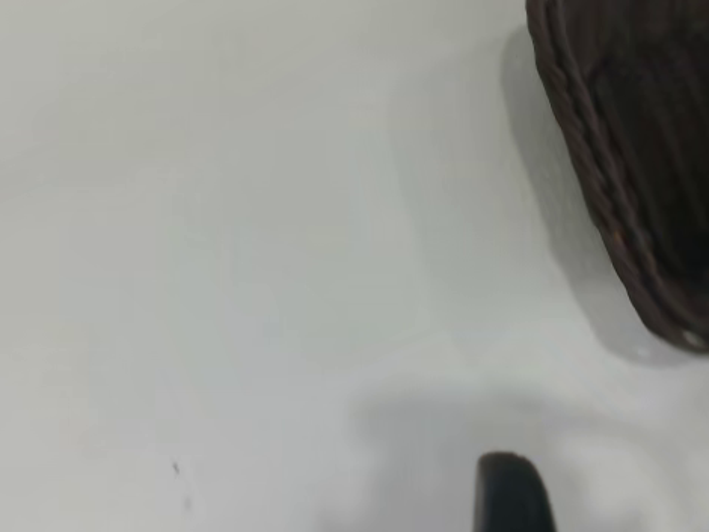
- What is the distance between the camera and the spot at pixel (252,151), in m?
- Roughly 0.522 m.
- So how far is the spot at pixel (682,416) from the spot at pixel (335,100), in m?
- Roughly 0.250 m.
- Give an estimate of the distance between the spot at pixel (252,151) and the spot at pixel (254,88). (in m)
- Roughly 0.036 m.
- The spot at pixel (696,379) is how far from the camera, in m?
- Roughly 0.470 m.
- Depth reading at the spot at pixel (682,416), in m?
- Roughly 0.468 m.
